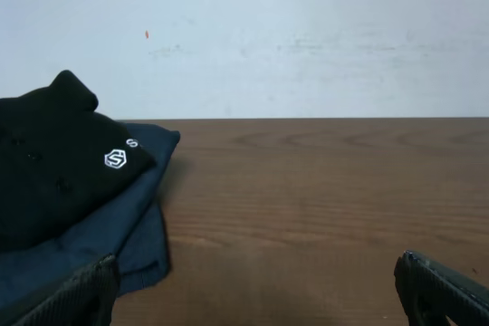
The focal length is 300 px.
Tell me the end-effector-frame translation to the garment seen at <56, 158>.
20.4cm to the left, 5.2cm down, 19.3cm forward
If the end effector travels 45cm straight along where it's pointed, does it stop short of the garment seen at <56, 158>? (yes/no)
no
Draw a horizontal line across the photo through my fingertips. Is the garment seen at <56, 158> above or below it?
above
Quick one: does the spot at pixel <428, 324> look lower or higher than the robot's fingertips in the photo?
lower
